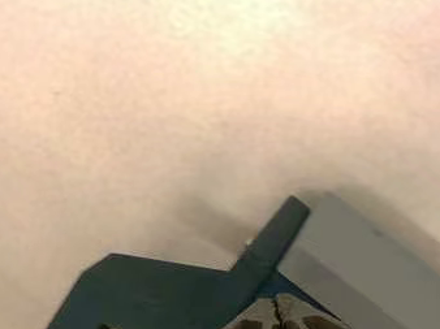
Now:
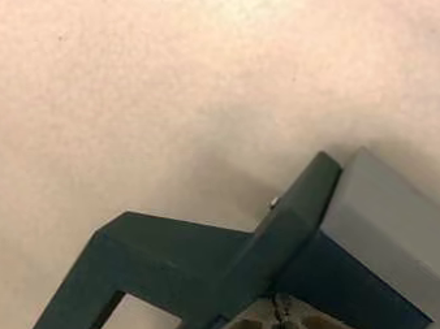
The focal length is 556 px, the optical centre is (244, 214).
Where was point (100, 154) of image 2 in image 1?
[93, 197]
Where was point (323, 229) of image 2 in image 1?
[280, 268]
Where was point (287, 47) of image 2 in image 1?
[260, 101]
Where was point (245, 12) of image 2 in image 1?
[222, 70]
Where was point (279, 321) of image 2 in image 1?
on the gripper
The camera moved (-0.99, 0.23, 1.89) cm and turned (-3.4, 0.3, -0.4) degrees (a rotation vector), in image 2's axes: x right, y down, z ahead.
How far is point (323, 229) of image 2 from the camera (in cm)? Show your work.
In image 1: (280, 268)
Lens distortion: small
With the camera's turn undone = (280, 268) rotated by (3.4, -0.3, 0.4) degrees = (277, 235)
Disparity in x = 277 - 323 = -46 px
Pixels from centre = 277 - 244 = 33 px
Depth = (focal length · move right - pixels from centre · move ahead) / disparity = (556 · (-0.99) - 33 · 1.89) / (-46) = (-550.44 - 62.37) / (-46) = -612.81 / (-46) = 13.3 cm
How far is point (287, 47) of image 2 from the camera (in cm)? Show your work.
In image 1: (260, 101)
Lens distortion: small
With the camera's turn undone = (260, 101) rotated by (3.4, -0.3, 0.4) degrees = (258, 66)
Disparity in x = 258 - 287 = -29 px
Pixels from centre = 258 - 244 = 14 px
Depth = (focal length · move right - pixels from centre · move ahead) / disparity = (556 · (-0.99) - 14 · 1.89) / (-29) = (-550.44 - 26.46) / (-29) = -576.9 / (-29) = 19.9 cm
